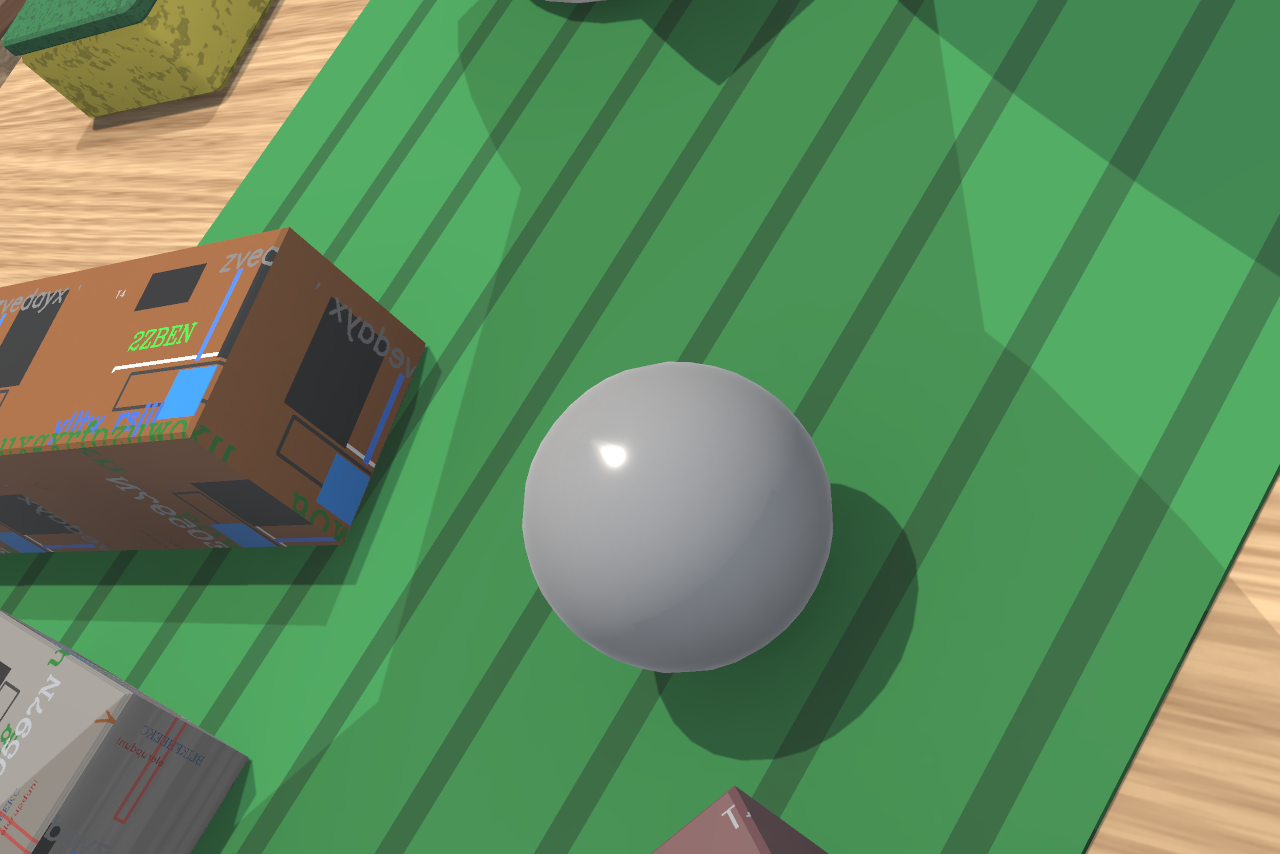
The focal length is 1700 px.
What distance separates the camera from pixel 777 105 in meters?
0.309

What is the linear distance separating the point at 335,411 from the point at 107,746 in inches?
2.86

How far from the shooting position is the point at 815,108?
0.990 feet

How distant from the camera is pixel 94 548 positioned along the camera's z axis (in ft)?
1.186

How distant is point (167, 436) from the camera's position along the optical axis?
292 millimetres

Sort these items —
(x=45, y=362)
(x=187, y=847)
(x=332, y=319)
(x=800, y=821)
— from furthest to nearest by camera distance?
(x=45, y=362)
(x=332, y=319)
(x=187, y=847)
(x=800, y=821)

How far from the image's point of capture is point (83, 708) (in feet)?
0.929

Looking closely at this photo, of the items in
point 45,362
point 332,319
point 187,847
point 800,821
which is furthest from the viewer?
point 45,362

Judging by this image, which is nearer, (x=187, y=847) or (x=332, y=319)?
(x=187, y=847)

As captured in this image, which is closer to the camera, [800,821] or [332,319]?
[800,821]

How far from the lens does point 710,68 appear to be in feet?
1.074

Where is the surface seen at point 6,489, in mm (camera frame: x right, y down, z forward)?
(-128, 13, 344)

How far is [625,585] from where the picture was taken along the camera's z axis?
217mm

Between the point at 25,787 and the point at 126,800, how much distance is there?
0.055 ft

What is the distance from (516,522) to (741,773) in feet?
0.239

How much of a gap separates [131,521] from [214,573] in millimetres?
21

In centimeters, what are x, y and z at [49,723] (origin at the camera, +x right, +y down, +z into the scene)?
(-9.9, 5.0, 28.7)

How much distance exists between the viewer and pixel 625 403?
222 mm

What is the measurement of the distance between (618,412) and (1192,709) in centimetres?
7.9

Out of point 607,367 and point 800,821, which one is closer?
point 800,821

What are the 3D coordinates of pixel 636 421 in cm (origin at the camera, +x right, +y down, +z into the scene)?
(0.0, -0.1, 21.9)

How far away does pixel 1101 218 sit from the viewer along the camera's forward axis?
0.816 feet

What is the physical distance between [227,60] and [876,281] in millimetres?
249
